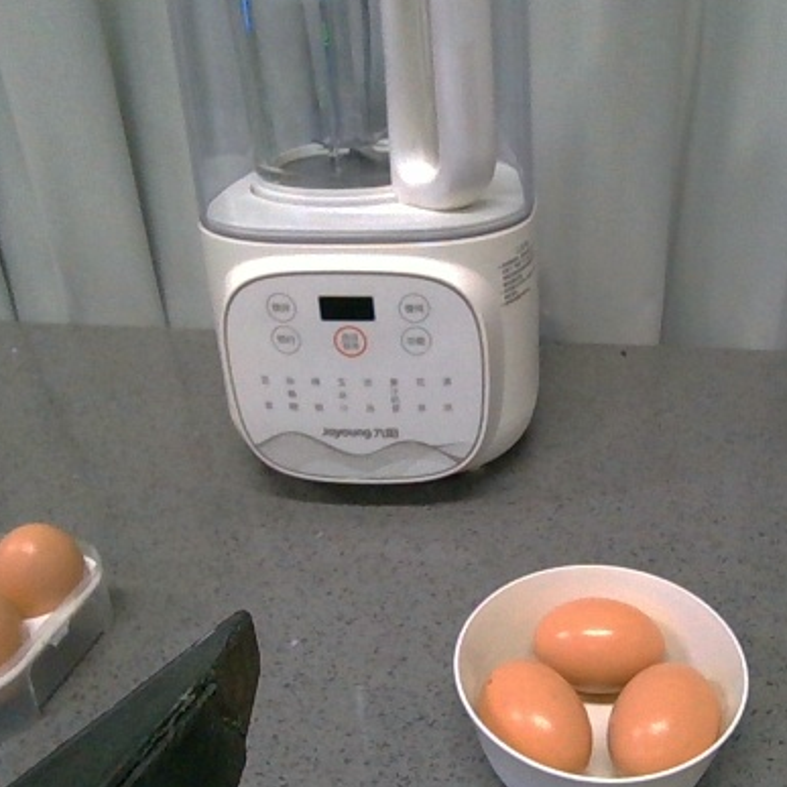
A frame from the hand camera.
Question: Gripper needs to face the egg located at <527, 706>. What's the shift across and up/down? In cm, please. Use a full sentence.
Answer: For the TCP to aim directly at the egg located at <527, 706>, the required in-plane correction is 0.1 centimeters to the left and 17.2 centimeters down.

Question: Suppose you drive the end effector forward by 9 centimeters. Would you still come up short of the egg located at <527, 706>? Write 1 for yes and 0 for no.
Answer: 1

